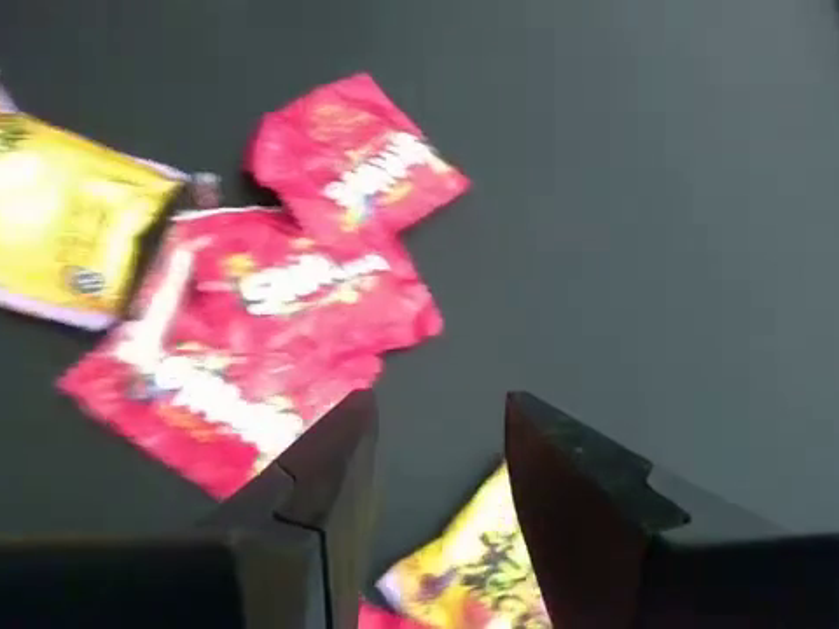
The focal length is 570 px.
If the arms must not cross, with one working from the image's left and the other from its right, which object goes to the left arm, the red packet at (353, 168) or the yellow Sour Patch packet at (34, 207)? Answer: the yellow Sour Patch packet
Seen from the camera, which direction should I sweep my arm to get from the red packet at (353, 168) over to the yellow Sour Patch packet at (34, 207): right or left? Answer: left
